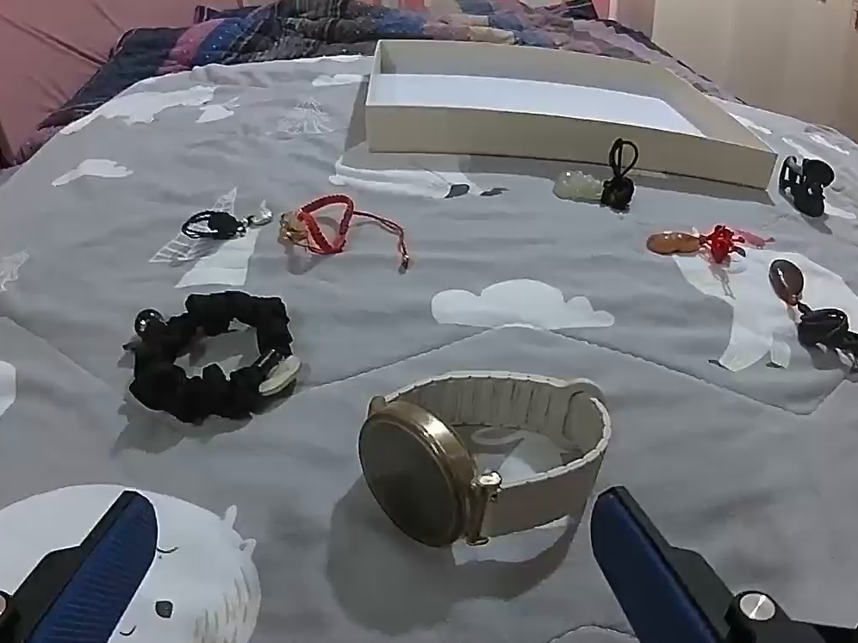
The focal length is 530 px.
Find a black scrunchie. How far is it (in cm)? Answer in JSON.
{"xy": [162, 386], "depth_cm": 17.9}
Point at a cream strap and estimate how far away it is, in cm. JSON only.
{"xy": [568, 414], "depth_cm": 16.9}
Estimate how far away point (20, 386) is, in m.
0.199
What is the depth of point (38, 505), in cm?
15.8
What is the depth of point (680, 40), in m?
1.892
